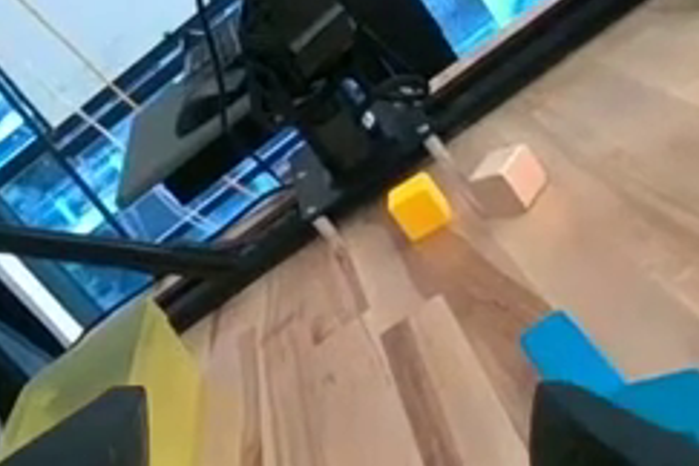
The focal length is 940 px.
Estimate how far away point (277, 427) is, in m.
0.54
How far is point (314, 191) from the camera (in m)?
0.77
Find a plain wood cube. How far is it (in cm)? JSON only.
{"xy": [510, 174], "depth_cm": 56.0}
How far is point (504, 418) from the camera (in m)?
0.41
